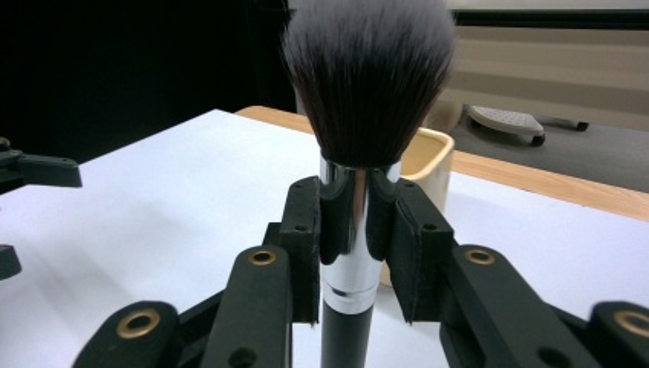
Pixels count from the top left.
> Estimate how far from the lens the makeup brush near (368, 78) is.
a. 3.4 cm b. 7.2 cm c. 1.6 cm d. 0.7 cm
b.
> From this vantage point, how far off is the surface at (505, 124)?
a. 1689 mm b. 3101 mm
a.
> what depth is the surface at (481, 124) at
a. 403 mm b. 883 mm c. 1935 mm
c.
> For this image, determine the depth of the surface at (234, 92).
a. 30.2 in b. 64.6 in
b.
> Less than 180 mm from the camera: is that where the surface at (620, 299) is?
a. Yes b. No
b.
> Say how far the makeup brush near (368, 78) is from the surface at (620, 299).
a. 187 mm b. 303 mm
b.
